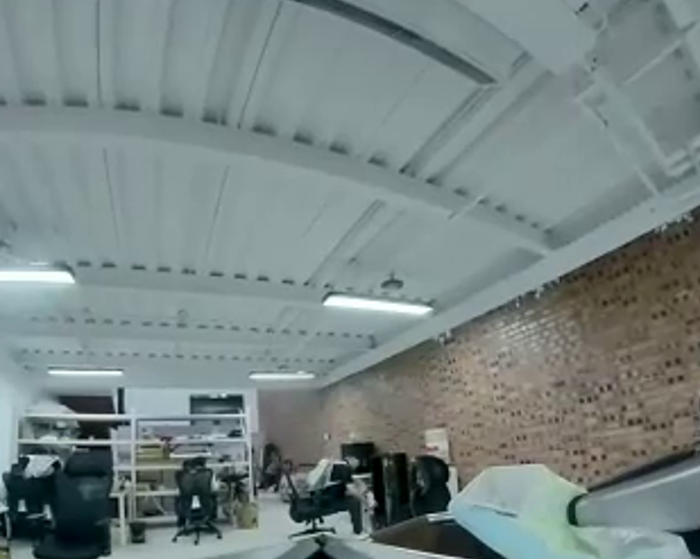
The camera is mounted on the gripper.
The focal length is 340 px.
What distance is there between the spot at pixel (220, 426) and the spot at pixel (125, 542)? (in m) About 2.269 metres.
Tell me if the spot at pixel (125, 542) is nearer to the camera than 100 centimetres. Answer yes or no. No.
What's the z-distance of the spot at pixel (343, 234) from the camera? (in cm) About 311.8 centimetres.
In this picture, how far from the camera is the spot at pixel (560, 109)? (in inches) About 79.3 inches.
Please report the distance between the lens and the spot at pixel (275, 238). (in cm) About 304.2 centimetres.
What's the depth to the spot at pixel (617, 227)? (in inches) About 116.4 inches.
